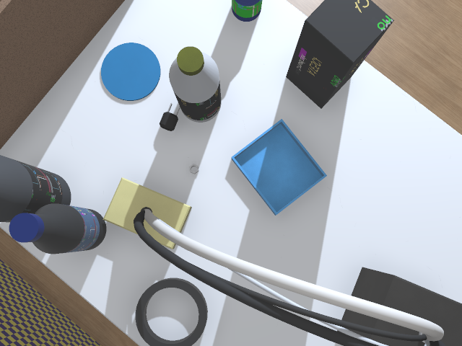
Q1. Length of the straight line joining the point at (304, 188) and the coaster at (131, 71)?
A1. 12.2 in

Q2. Need depth of the box at (335, 46) from the camera.
A2. 22.9 in

Q3. Compare the depth of the coaster at (131, 71) and the bottle at (195, 84); which is closer to the camera?
A3. the bottle

